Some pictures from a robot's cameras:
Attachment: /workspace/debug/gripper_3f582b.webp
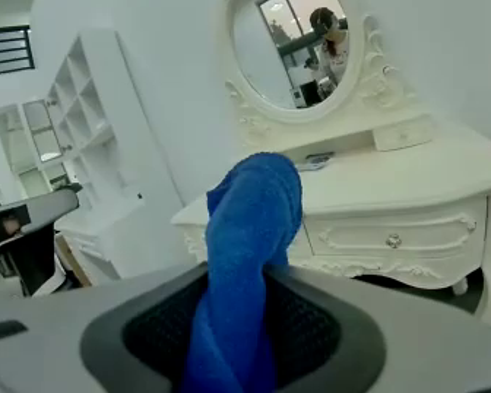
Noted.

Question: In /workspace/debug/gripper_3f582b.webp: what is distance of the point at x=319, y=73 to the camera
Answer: around 0.714 meters

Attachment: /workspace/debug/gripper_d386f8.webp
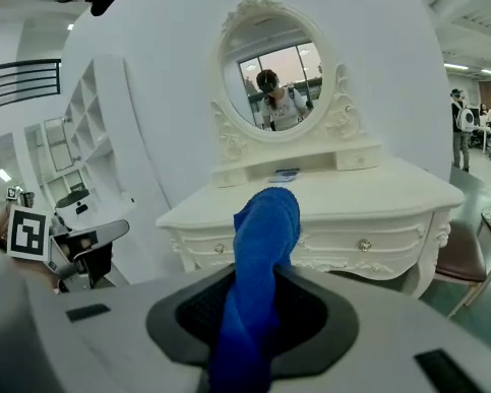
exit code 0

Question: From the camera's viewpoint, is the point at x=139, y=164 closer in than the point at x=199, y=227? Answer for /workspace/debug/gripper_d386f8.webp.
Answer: no

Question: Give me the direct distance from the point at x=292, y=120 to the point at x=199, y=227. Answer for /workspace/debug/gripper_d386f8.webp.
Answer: around 0.594 meters

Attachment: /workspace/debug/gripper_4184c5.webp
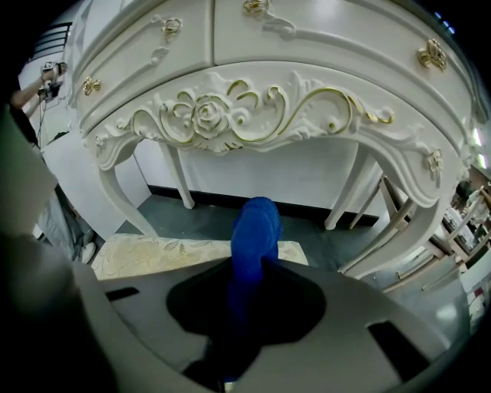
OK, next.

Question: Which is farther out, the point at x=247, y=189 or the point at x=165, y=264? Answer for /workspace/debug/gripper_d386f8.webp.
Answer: the point at x=165, y=264

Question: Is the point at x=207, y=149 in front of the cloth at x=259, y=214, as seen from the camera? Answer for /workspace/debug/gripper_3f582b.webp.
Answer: no

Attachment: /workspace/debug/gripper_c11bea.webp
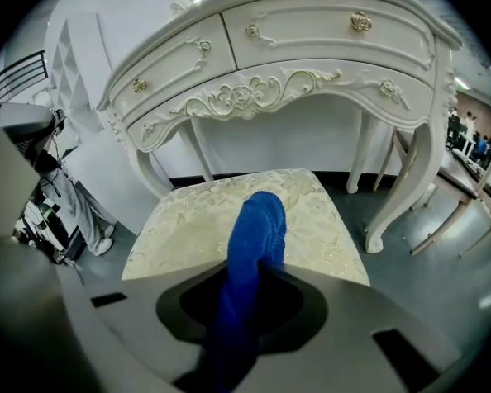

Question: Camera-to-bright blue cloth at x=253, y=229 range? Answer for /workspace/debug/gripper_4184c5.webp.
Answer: around 0.096 meters

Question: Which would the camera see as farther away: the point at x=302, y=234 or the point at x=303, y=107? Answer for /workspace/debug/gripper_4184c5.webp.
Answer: the point at x=302, y=234

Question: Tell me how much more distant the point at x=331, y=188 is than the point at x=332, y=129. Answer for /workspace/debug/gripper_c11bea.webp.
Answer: around 0.185 meters

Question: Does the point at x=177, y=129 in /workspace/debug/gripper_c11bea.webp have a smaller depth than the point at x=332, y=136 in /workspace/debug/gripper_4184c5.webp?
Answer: no

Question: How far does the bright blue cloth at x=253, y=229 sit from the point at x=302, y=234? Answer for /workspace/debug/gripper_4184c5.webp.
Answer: around 0.632 meters

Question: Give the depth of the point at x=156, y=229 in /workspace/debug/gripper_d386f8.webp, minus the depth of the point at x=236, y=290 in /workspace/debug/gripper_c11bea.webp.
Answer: 0.980 meters

